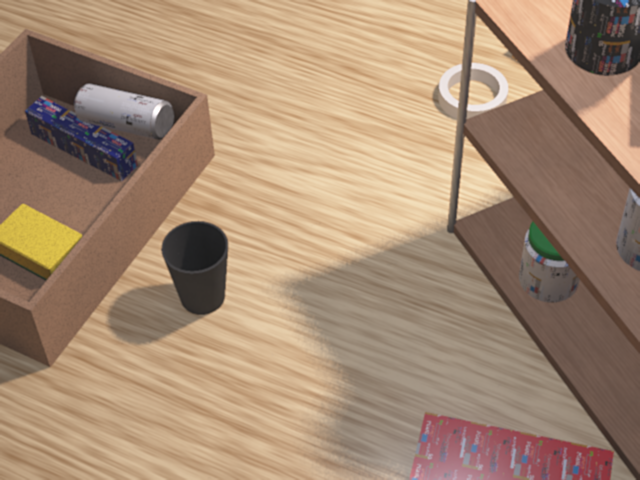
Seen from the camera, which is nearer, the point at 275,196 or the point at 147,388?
the point at 147,388

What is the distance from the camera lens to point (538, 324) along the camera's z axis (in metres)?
1.551

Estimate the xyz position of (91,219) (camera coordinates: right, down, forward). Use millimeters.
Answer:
(-310, -28, 1693)

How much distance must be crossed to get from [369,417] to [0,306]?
1.509 ft

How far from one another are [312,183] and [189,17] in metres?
0.402

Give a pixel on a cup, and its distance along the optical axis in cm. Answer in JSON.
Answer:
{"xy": [197, 255], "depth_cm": 159.3}

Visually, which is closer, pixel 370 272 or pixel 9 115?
pixel 370 272

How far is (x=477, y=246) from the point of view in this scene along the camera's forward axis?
1631 millimetres

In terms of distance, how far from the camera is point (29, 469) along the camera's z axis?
145.7 centimetres

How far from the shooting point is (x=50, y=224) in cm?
164.2

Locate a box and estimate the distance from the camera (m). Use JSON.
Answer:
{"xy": [81, 138], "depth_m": 1.722}

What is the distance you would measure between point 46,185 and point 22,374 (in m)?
0.310

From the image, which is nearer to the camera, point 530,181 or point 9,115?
point 530,181

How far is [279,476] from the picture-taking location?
56.86 inches

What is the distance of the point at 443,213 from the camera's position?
1690mm

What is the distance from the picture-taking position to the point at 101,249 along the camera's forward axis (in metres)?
1.557

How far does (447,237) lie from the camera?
5.458ft

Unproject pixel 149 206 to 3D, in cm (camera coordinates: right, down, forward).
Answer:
(-22.4, -4.4, 163.6)

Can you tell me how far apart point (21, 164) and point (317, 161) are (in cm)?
41.8
